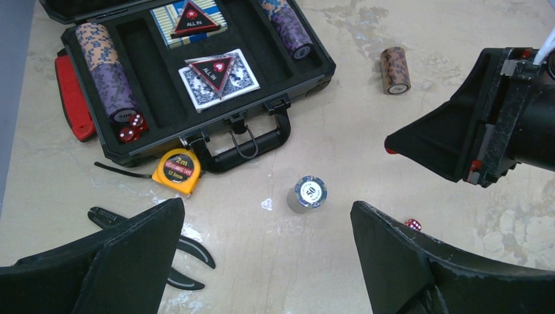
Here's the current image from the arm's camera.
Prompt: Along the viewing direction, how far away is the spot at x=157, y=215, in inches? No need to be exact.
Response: 5 inches

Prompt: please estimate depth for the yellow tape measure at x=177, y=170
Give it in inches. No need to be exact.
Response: 15 inches

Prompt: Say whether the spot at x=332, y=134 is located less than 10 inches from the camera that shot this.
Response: no

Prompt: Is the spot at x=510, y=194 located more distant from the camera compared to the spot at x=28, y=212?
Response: yes

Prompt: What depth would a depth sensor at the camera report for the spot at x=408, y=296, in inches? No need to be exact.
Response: 3 inches

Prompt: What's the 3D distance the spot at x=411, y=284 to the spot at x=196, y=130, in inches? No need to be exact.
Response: 13 inches

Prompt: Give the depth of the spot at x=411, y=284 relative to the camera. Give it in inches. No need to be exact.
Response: 3 inches

